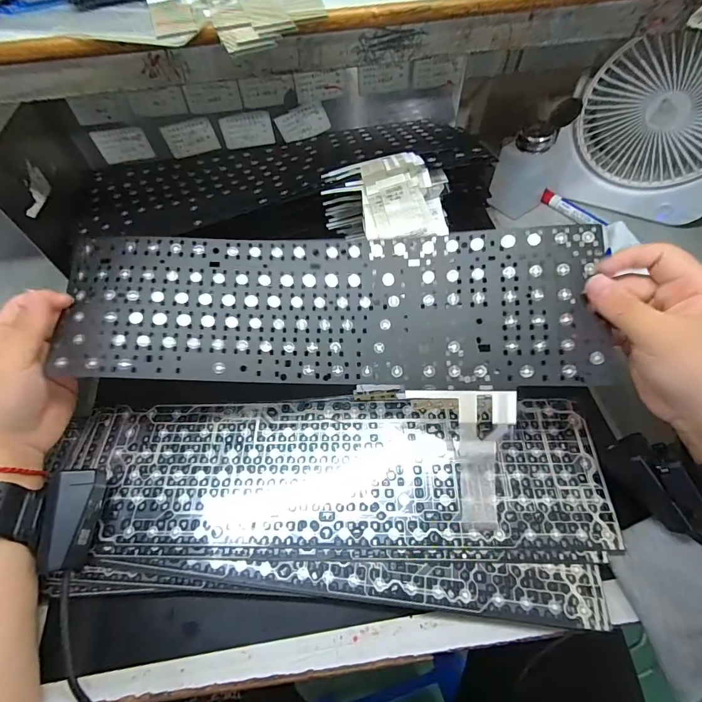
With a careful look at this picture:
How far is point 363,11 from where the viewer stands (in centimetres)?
26.6

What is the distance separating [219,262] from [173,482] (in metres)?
0.191

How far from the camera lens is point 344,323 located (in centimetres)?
32.1

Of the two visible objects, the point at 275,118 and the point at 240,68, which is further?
the point at 275,118

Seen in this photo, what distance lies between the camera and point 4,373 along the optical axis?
0.922 ft

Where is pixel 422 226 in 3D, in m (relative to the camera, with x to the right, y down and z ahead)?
(0.065, -0.113, 0.354)

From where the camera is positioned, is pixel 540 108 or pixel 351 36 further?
pixel 540 108

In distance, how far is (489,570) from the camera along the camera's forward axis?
0.285 m

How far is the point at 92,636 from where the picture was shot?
321 millimetres

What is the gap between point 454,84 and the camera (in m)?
0.472

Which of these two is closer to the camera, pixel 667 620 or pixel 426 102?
pixel 667 620

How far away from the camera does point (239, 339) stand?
1.044 ft

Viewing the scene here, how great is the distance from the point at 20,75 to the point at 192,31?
130mm

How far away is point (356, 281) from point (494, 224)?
287mm

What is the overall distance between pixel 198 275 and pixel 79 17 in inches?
7.41

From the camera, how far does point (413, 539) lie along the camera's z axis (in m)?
0.296

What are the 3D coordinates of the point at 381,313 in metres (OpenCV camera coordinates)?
(0.025, -0.031, 0.318)

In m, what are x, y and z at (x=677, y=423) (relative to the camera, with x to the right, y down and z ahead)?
(0.232, 0.051, 0.276)

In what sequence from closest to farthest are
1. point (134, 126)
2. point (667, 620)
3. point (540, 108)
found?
point (667, 620) < point (134, 126) < point (540, 108)

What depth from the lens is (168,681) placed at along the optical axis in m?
0.271

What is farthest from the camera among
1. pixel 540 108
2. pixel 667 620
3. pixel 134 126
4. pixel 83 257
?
pixel 540 108

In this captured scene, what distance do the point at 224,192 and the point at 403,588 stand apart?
42.1cm

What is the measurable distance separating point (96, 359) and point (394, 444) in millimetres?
250
